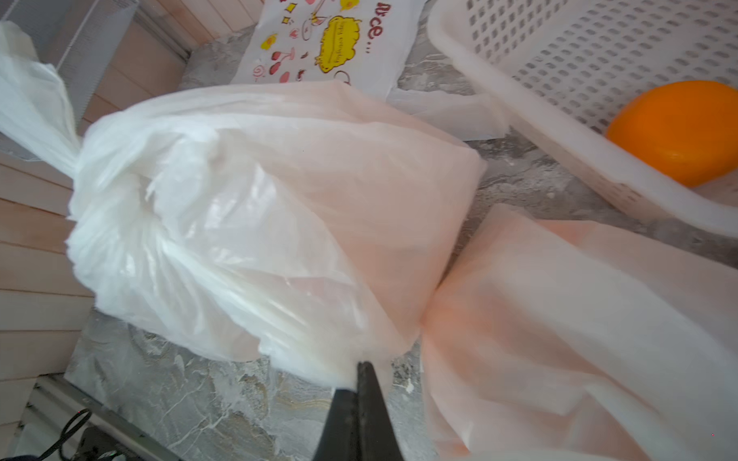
[request] Depth reading at the spot at pixel <425, 63>?
[reply] ~35.9 cm
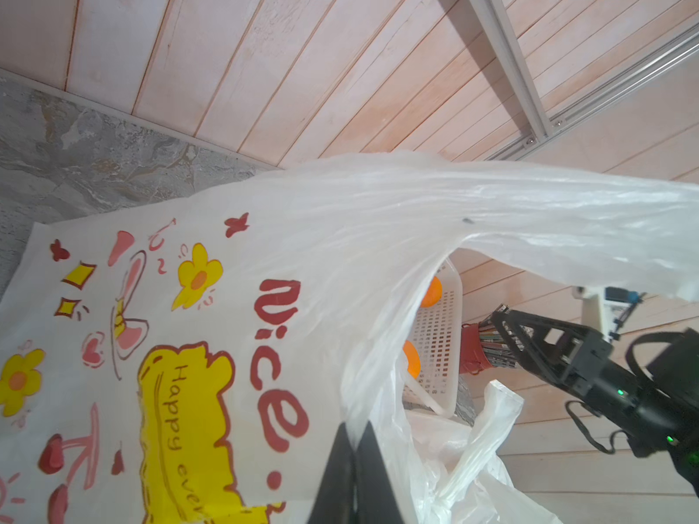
[request] Depth reading at the spot at pixel <9, 38>?
[reply] ~29.4 cm
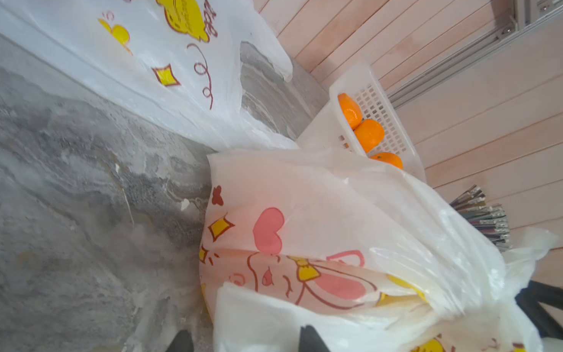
[request] Depth reading at the spot at pixel <436, 219>?
[reply] ~17.6 cm
